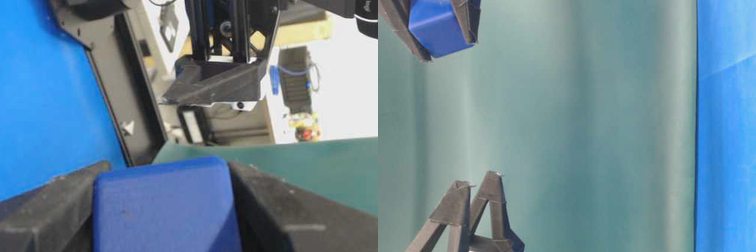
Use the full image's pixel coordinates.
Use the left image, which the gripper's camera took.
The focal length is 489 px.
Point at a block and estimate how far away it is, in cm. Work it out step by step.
Location: (168, 231)
Edges: (93, 241), (238, 232)
Apparent size = √((238 - 93)² + (241 - 232)²) = 145 px
True size ≈ 3.4 cm
Depth = focal length × true size / apparent size = 489 × 3.4 / 145 = 11.5 cm
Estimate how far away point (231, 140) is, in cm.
267.2
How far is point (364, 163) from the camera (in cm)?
78.6
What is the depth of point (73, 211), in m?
0.119
